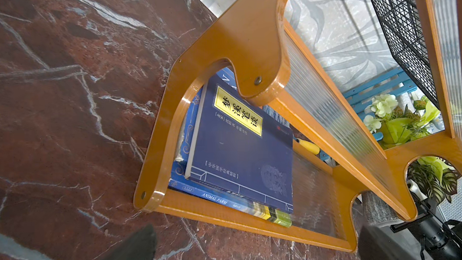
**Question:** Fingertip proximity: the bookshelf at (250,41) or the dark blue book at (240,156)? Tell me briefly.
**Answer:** Closest is the bookshelf.

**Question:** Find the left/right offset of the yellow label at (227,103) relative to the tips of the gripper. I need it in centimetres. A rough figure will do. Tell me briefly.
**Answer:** It's 4 cm to the left.

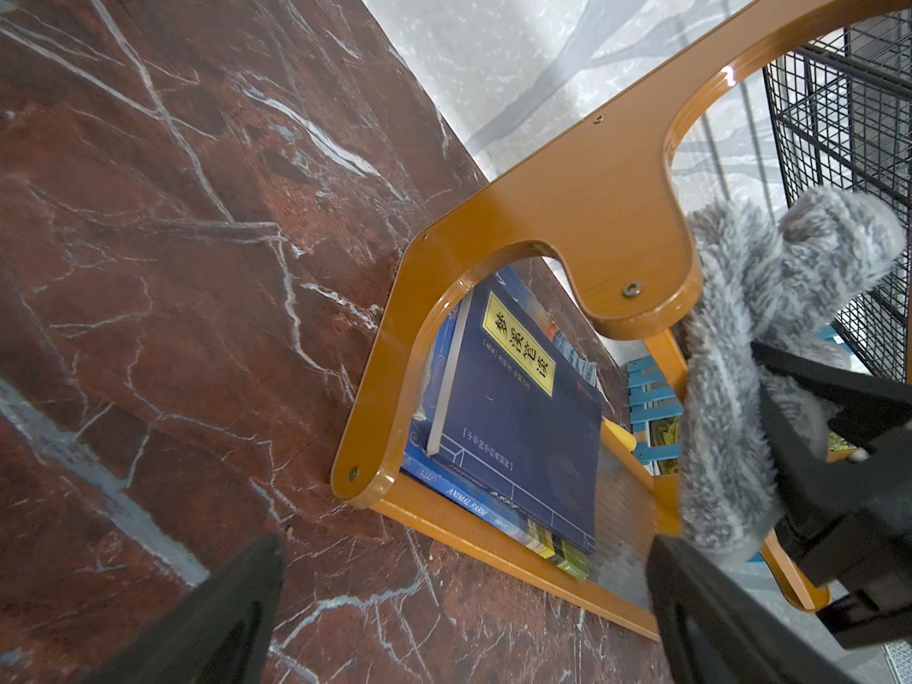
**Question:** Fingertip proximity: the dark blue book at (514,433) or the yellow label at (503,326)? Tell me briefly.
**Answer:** Closest is the dark blue book.

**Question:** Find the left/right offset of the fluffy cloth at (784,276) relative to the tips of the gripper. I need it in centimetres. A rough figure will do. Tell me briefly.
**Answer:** It's 13 cm to the right.

